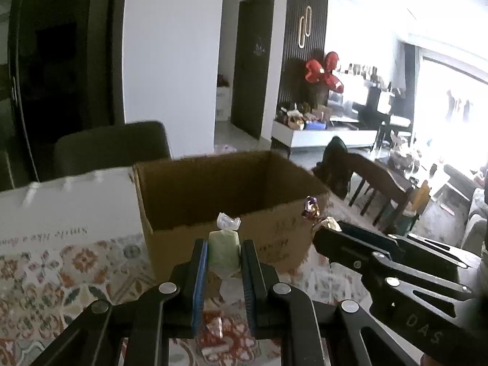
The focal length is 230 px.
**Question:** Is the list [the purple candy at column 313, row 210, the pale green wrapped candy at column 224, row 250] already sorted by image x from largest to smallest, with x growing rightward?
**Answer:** yes

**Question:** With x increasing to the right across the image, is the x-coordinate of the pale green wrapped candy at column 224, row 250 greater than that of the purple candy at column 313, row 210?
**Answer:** no

